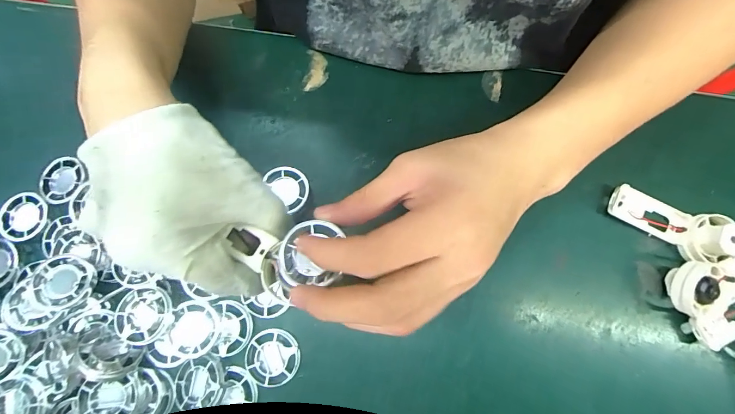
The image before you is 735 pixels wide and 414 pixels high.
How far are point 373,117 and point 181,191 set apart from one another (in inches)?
6.57

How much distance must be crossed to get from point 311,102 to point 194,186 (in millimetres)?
150

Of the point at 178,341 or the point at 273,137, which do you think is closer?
the point at 178,341

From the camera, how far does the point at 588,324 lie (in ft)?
0.888

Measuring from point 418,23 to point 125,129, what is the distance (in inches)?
7.83

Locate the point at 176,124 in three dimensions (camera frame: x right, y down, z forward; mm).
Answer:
(-101, -44, 195)

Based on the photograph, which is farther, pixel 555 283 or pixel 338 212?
pixel 555 283

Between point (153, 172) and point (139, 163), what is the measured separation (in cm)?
1.0

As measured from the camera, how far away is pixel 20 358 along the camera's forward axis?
0.264 meters

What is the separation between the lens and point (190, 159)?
19.2cm

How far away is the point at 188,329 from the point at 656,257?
13.80 inches

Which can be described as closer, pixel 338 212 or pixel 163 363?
pixel 338 212

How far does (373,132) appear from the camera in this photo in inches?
11.78

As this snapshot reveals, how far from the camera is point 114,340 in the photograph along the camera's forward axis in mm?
259

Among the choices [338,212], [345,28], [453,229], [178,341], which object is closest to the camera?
[453,229]

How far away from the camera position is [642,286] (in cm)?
27.5

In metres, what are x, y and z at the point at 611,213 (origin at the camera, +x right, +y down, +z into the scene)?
(0.181, 0.005, 0.273)

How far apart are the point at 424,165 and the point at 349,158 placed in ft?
0.367

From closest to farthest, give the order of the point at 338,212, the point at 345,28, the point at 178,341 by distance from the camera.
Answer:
the point at 338,212
the point at 178,341
the point at 345,28

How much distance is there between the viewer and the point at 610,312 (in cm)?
27.1

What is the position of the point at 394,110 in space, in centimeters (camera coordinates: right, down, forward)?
(2.2, -7.8, 30.0)

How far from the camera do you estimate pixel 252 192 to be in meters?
0.214

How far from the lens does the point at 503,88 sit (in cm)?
30.3
